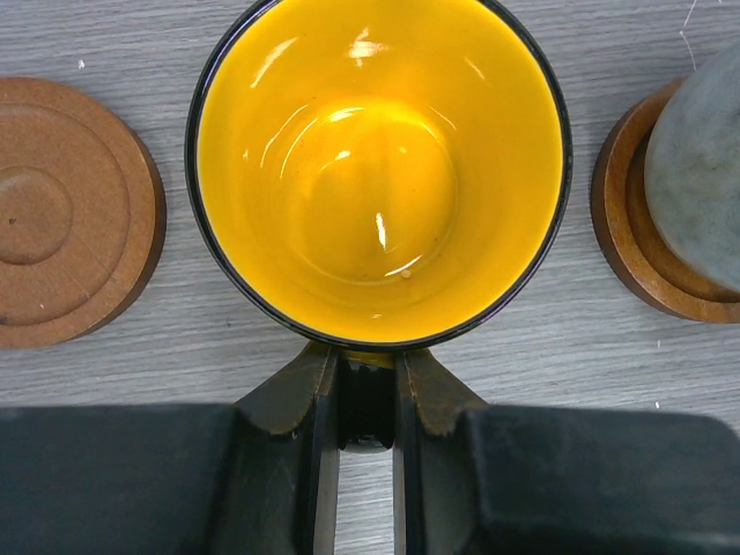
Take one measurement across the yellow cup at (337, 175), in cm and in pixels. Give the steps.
Actual size ≈ 8.0 cm
Edges: (187, 175), (569, 175)
Size in pixels = 569 − 187 = 382 px
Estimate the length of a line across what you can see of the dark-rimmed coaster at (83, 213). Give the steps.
Actual size ≈ 9.6 cm
Edges: (83, 95), (83, 333)
Size in pixels = 333 − 95 = 238 px
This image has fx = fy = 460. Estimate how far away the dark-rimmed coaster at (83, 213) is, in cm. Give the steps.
Depth = focal length × actual size ÷ size in pixels = 460 × 9.6 ÷ 238 = 18.6 cm
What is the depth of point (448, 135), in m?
0.13
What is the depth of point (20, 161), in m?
0.18
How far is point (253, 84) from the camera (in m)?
0.10
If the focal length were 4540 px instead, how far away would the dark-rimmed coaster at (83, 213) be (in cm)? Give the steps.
Depth = focal length × actual size ÷ size in pixels = 4540 × 9.6 ÷ 238 = 183.1 cm
